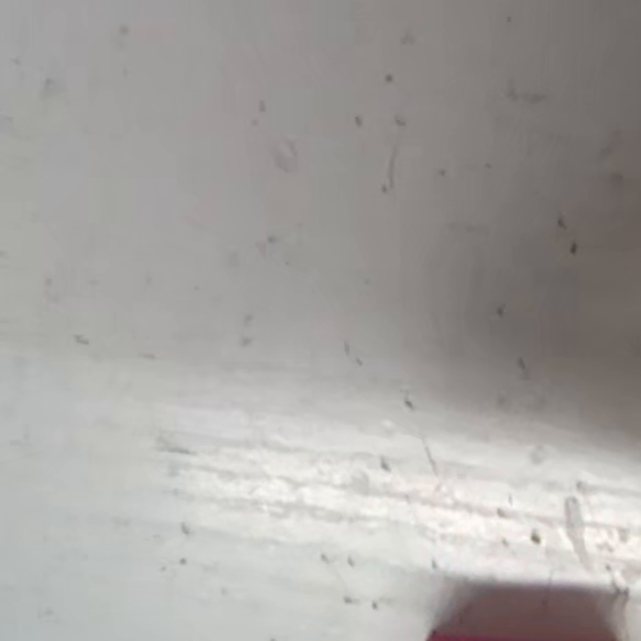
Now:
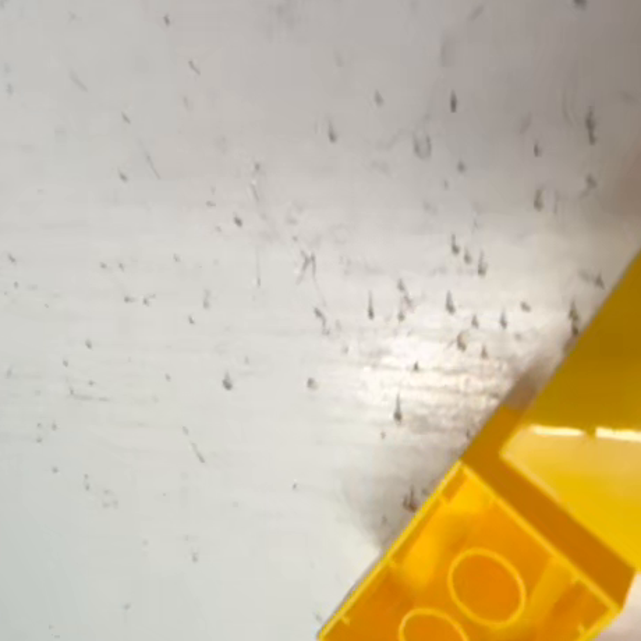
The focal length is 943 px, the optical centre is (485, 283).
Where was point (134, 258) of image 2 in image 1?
[373, 556]
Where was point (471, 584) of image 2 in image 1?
out of view
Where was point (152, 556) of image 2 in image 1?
out of view
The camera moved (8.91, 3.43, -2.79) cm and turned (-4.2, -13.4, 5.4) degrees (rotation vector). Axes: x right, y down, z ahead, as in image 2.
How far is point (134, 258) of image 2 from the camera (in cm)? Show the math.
In image 1: (373, 556)
Lens distortion: small, but non-square pixels can throw off triangulation
Estimated depth ≈ 18.2 cm
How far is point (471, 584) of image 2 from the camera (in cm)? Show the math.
In image 1: out of view, so can't triangulate
Estimated depth ≈ 14.8 cm
